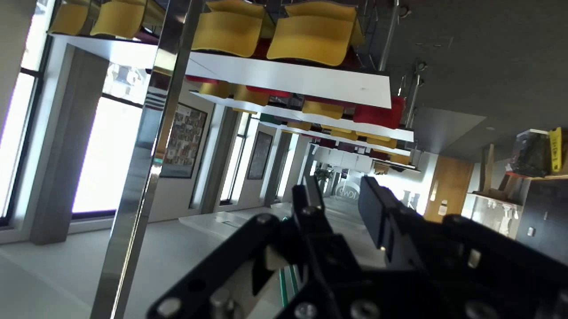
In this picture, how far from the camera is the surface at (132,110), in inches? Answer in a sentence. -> The range from the camera to the surface at (132,110) is 172.0 in.
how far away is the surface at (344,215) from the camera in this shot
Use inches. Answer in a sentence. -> The depth of the surface at (344,215) is 311.4 in.
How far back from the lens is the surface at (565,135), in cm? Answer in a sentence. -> Relative to the camera, the surface at (565,135) sits at a depth of 428.8 cm.
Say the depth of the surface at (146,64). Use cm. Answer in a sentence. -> The surface at (146,64) sits 305.9 cm from the camera.
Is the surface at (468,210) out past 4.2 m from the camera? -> yes
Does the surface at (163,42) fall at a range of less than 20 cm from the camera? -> no
